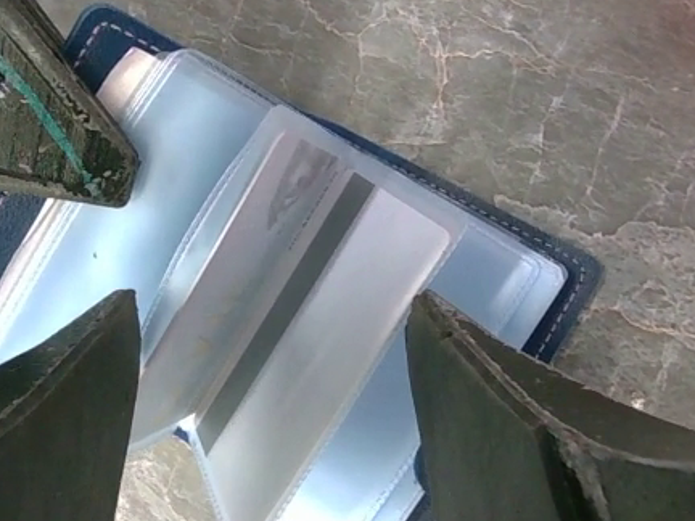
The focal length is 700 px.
Is pixel [320, 7] nearer the camera than pixel [457, 513], or is it the reverse?
pixel [457, 513]
Compared to pixel [205, 127], how much farther from the lens is pixel [509, 134]?
around 4.8 cm
Which is closer: pixel [23, 116], pixel [441, 7]?
pixel [23, 116]
How far away does pixel [552, 412] sit from the point where this was shot?
around 8.6 cm
